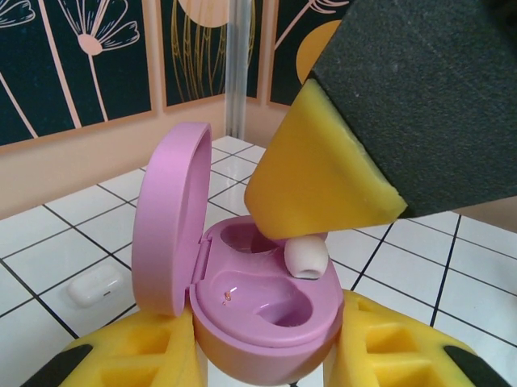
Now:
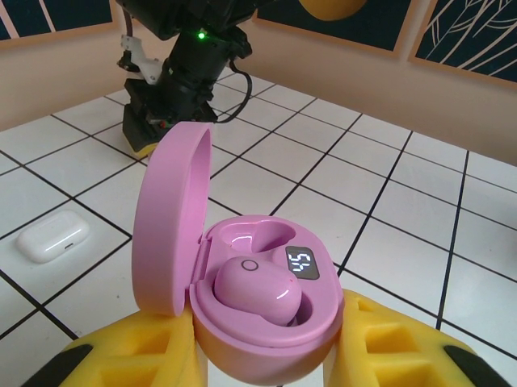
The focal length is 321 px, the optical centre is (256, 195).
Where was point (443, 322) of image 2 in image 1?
hidden
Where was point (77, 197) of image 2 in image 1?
[114, 254]
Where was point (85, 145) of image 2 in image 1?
[122, 210]
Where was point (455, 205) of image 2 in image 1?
[443, 265]
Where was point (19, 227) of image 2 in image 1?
[70, 277]
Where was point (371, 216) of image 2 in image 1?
[364, 274]
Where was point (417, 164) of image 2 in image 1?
[410, 227]
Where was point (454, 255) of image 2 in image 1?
[438, 310]
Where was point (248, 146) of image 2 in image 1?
hidden
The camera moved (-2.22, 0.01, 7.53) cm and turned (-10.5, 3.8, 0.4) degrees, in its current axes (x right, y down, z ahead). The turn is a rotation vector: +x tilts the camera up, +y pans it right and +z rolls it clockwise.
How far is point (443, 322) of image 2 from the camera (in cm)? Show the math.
Match in image 1: hidden, so can't triangulate
Depth ≈ 29.9 cm
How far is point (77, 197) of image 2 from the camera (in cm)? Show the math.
Match in image 1: (114, 254)
Lens distortion: small
Corrected for the turn = (114, 254) rotated by (10.5, -3.8, -0.4) degrees = (91, 196)
Disparity in x = 91 - 77 = 14 px
Pixels from centre = 91 - 256 = -165 px
Depth = (focal length · move right - pixels from centre · move ahead) / disparity = (321 · (-2.22) - (-165) · 7.53) / 14 = (-712.62 - (-1242.45)) / 14 = 529.83 / 14 = 37.8 cm
